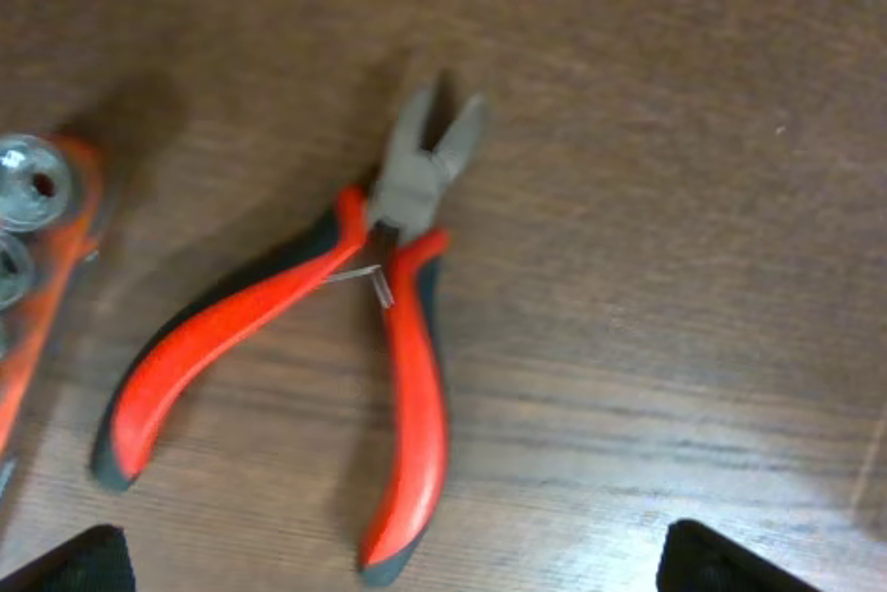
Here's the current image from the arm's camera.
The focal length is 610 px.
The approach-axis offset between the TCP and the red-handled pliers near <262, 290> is 0.04 m.
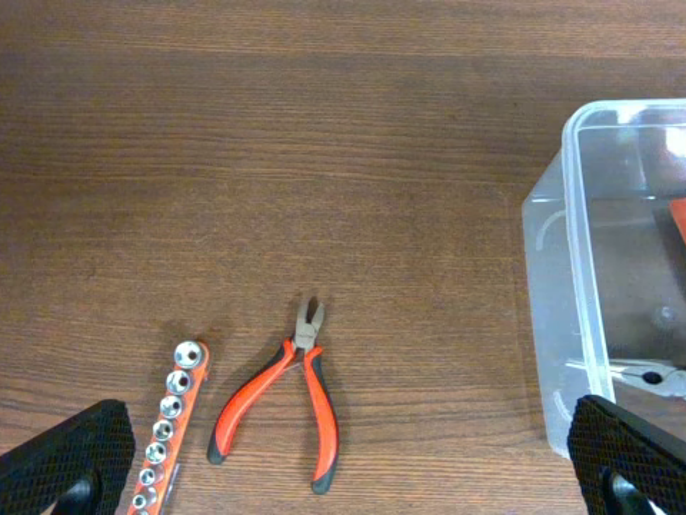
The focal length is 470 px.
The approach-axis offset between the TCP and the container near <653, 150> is 0.19 m.
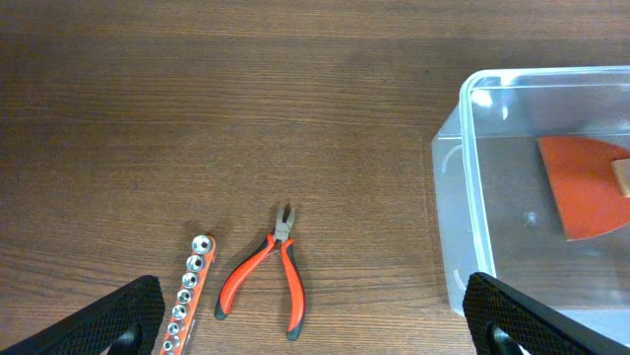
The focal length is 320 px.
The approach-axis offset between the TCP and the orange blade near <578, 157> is 0.20 m.
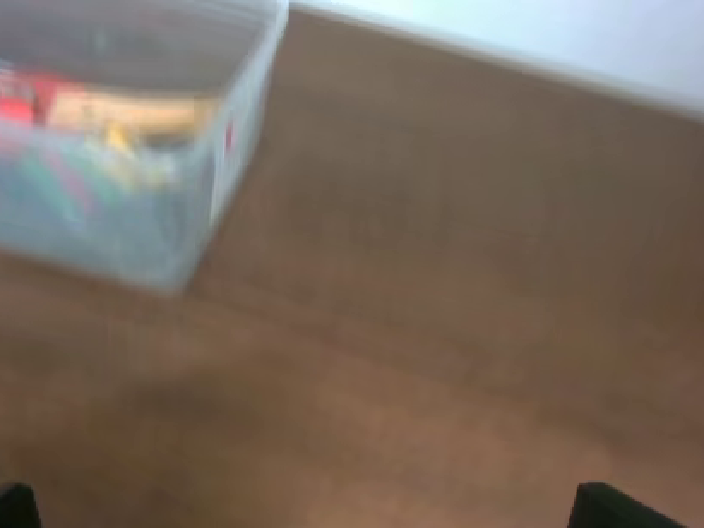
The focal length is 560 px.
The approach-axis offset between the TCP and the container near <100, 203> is 0.18 m.
